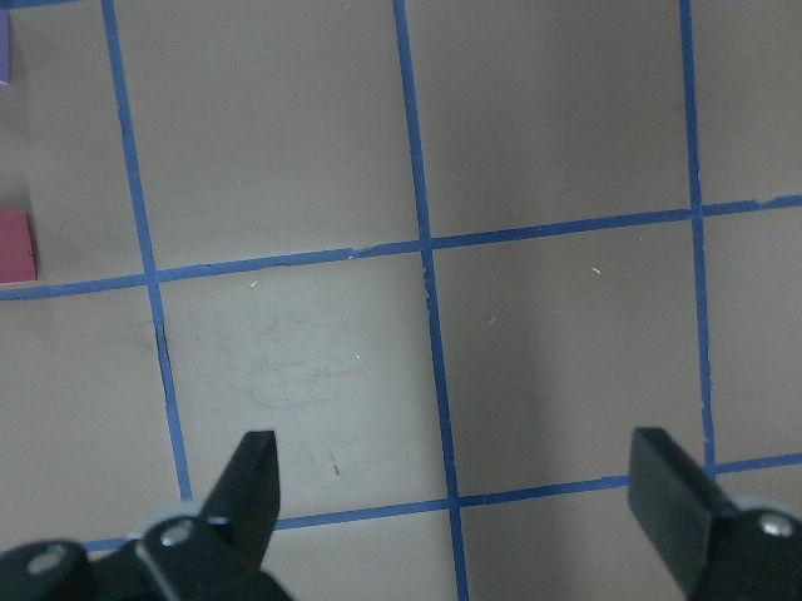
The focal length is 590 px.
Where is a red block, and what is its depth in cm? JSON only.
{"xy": [18, 268], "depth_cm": 48.3}
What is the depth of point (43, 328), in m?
0.51
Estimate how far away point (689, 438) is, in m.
0.54
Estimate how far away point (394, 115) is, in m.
0.50
